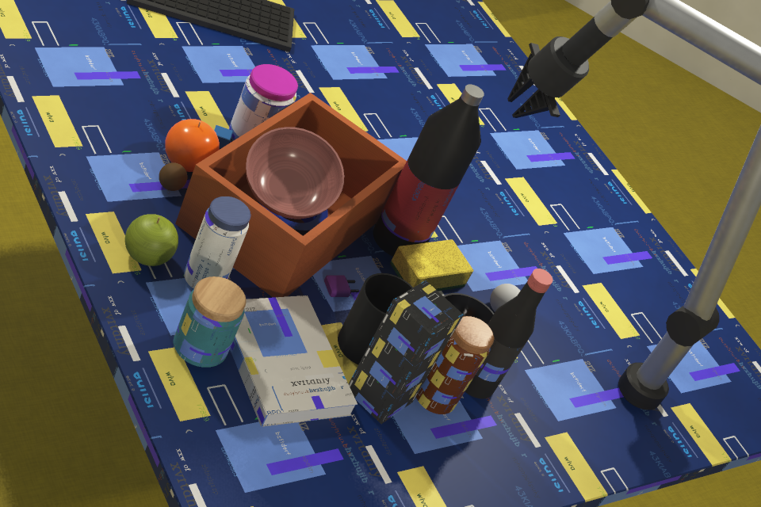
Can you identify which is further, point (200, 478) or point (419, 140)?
point (419, 140)

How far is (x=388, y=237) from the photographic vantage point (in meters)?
1.99

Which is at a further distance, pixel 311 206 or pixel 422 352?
pixel 311 206

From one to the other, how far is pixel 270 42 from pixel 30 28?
42.8cm

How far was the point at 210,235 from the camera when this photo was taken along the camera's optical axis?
172.8 cm

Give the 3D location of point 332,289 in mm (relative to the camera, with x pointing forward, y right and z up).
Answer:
(1882, -71, -54)

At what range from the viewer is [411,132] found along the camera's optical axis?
2.26 metres

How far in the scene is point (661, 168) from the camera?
385.1 centimetres

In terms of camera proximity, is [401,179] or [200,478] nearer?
[200,478]

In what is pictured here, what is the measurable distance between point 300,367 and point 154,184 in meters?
0.40

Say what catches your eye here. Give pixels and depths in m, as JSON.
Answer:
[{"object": "ball", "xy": [173, 177], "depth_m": 1.901}, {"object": "bowl", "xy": [294, 173], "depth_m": 1.892}]

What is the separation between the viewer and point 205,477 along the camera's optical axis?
5.183ft

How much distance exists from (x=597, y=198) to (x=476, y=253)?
0.35m

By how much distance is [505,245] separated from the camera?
2129 millimetres

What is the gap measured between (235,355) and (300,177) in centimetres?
31.0

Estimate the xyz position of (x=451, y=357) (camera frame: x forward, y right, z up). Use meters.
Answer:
(1.721, 0.096, -0.141)

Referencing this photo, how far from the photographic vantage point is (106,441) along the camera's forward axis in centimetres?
243.3

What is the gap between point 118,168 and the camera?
192.4cm
